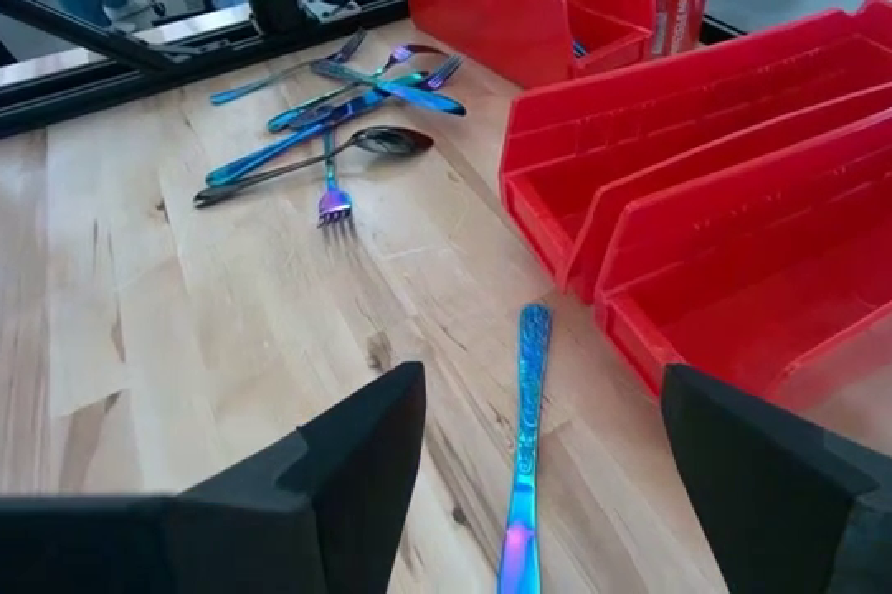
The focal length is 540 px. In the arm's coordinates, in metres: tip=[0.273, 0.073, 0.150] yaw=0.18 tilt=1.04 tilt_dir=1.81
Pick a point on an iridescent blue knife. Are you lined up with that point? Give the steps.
Iridescent blue knife: pixel (521, 566)
Spot straight below the gripper: (558, 573)
Gap right in the image ≈ -0.017 m
Gap up in the image ≈ 0.002 m
Image right, in the arm's axes = (cos(yaw), sin(yaw)) = (cos(0.18), sin(0.18)) = (0.984, 0.179)
Image up, in the arm's axes = (-sin(yaw), cos(yaw)) = (-0.179, 0.984)
Move = gap right * image right + gap up * image up = -0.017 * (0.984, 0.179) + 0.002 * (-0.179, 0.984) = (-0.017, -0.001) m
Target = tip + move = (0.273, 0.073) + (-0.017, -0.001) = (0.256, 0.072) m
Length of the move = sqrt((-0.017)^2 + (-0.001)^2) = 0.017 m
Lined up (within 0.02 m)? 0.017 < 0.02, so yes
